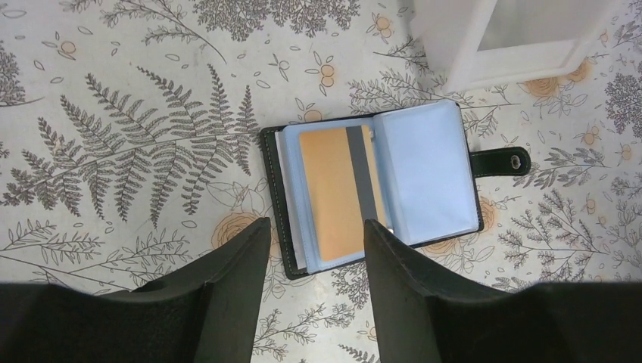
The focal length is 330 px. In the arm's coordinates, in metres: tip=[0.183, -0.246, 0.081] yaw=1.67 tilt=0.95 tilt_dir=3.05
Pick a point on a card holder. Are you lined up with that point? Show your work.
Card holder: at (500, 162)
Going straight down, the gripper lands at: (293, 218)
Offset right in the image ≈ 0.153 m
Offset up in the image ≈ 0.041 m
Image right, in the arm's axes = (cos(yaw), sin(yaw)) = (cos(1.67), sin(1.67)) = (-0.099, 0.995)
Image up, in the arm's axes = (-sin(yaw), cos(yaw)) = (-0.995, -0.099)
Move = offset right × image right + offset up × image up = 0.153 × (-0.099, 0.995) + 0.041 × (-0.995, -0.099) = (-0.056, 0.148) m
Goal = tip + move = (0.183, -0.246) + (-0.056, 0.148) = (0.127, -0.098) m
Distance to move = √((-0.056)² + 0.148²) = 0.158 m
Lined up (within 0.02 m)? 0.158 ≥ 0.02, so no
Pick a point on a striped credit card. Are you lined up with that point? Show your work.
Striped credit card: at (344, 188)
Going straight down, the gripper lands at: (293, 218)
Offset right in the image ≈ 0.034 m
Offset up in the image ≈ 0.020 m
Image right, in the arm's axes = (cos(yaw), sin(yaw)) = (cos(1.67), sin(1.67)) = (-0.099, 0.995)
Image up, in the arm's axes = (-sin(yaw), cos(yaw)) = (-0.995, -0.099)
Move = offset right × image right + offset up × image up = 0.034 × (-0.099, 0.995) + 0.020 × (-0.995, -0.099) = (-0.023, 0.032) m
Goal = tip + move = (0.183, -0.246) + (-0.023, 0.032) = (0.160, -0.214) m
Distance to move = √((-0.023)² + 0.032²) = 0.039 m
Lined up (within 0.02 m)? 0.039 ≥ 0.02, so no
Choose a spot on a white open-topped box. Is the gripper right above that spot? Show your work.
White open-topped box: at (520, 33)
Going straight down, the gripper lands at: (293, 218)
Offset right in the image ≈ 0.195 m
Offset up in the image ≈ 0.155 m
Image right, in the arm's axes = (cos(yaw), sin(yaw)) = (cos(1.67), sin(1.67)) = (-0.099, 0.995)
Image up, in the arm's axes = (-sin(yaw), cos(yaw)) = (-0.995, -0.099)
Move = offset right × image right + offset up × image up = 0.195 × (-0.099, 0.995) + 0.155 × (-0.995, -0.099) = (-0.174, 0.179) m
Goal = tip + move = (0.183, -0.246) + (-0.174, 0.179) = (0.009, -0.067) m
Distance to move = √((-0.174)² + 0.179²) = 0.250 m
Lined up (within 0.02 m)? 0.250 ≥ 0.02, so no
